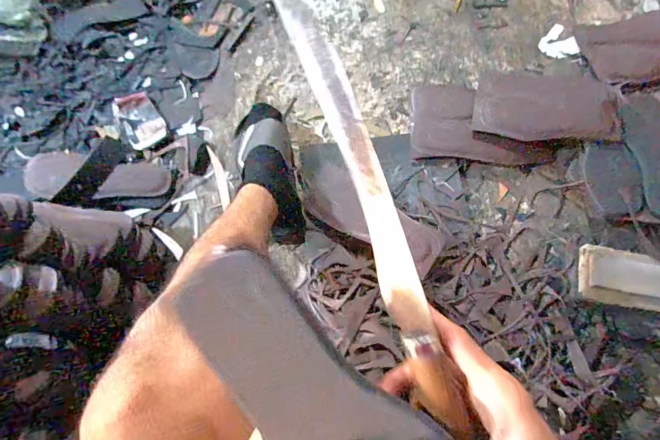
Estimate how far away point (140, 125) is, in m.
0.74
